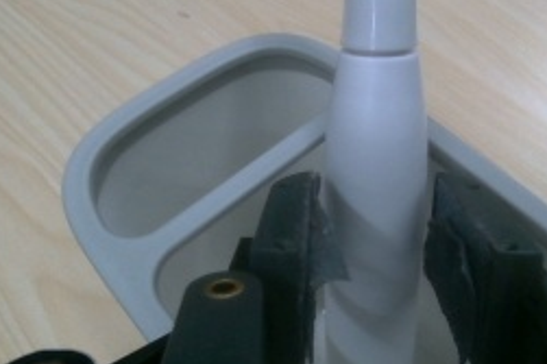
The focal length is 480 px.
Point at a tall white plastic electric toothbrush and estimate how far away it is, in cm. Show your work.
Location: (378, 118)
Opposite edges: (325, 178), (426, 178)
Apparent size = 426 − 325 = 101 px
Real size ≈ 1.9 cm
Depth = focal length × real size ÷ apparent size = 480 × 1.9 ÷ 101 = 9.0 cm
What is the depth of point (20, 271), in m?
0.21
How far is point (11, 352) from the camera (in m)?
0.19
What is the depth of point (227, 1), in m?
0.30
